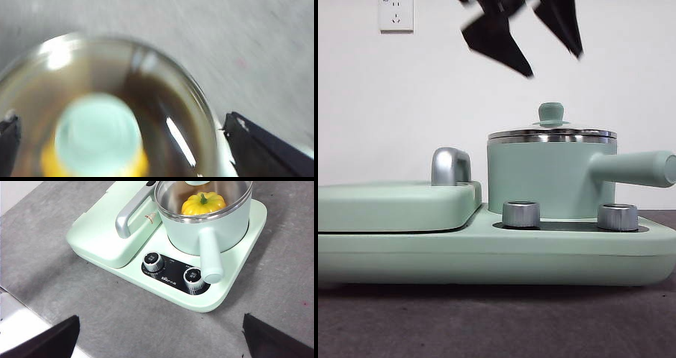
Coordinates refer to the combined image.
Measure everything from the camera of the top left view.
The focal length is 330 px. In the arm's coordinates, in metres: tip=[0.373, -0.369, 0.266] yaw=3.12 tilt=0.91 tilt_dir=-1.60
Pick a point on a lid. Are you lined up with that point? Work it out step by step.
Lid: at (165, 89)
Where the gripper would land if it went straight down: (125, 162)
Gap right in the image: about 0.028 m
Gap up in the image: about 0.053 m
Image right, in the arm's axes = (cos(yaw), sin(yaw)) = (cos(3.12), sin(3.12)) = (-1.000, 0.022)
Image up, in the arm's axes = (-sin(yaw), cos(yaw)) = (-0.022, -1.000)
Move = gap right * image right + gap up * image up = 0.028 * (-1.000, 0.022) + 0.053 * (-0.022, -1.000) = (-0.029, -0.052) m
Target = tip + move = (0.373, -0.369) + (-0.029, -0.052) = (0.344, -0.421) m
Length of the move = sqrt((-0.029)^2 + (-0.052)^2) = 0.060 m
Lined up (within 0.02 m)? 0.060 >= 0.02, so no
